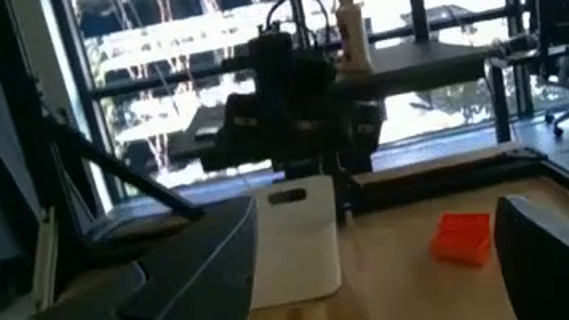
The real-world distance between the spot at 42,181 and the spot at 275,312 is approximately 39.6 cm.
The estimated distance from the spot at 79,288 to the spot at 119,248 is 9.3 cm.
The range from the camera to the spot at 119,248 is 82.9 cm.
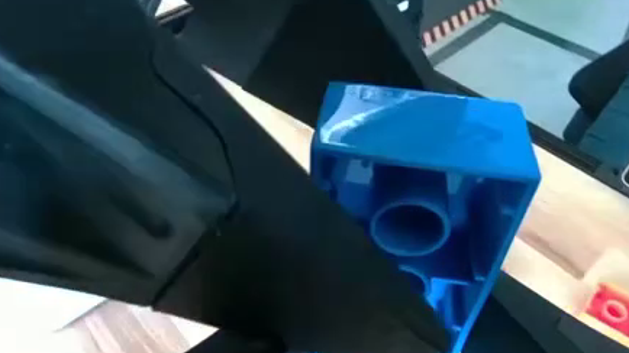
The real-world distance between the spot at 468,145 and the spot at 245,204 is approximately 3.3 cm.
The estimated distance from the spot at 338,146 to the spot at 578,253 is 31.4 cm.
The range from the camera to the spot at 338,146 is 6.8 cm.
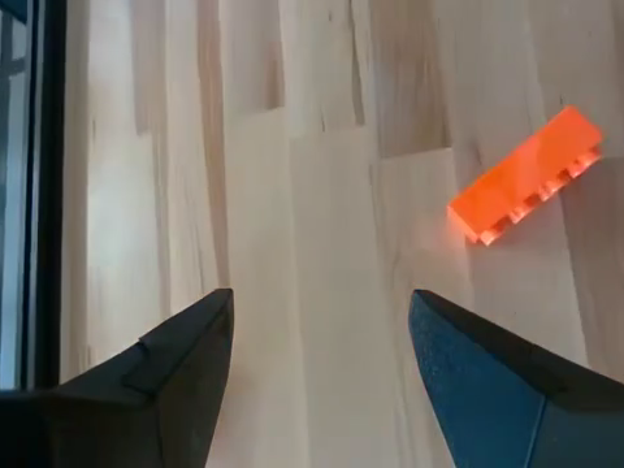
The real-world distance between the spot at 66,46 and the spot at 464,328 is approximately 36.8 cm.
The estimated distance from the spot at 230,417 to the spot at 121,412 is 20.9 cm.
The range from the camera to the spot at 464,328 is 8.4 cm.
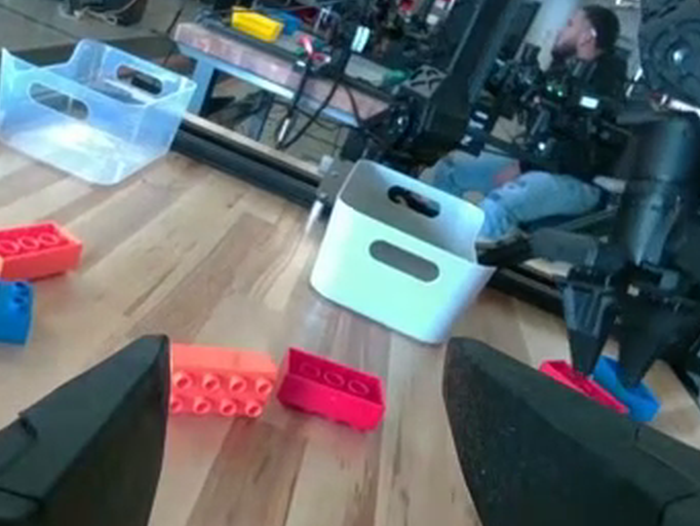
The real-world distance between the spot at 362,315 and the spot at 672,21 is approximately 31.6 cm.
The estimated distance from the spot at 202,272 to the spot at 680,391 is 50.3 cm.
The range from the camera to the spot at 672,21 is 51.3 cm.
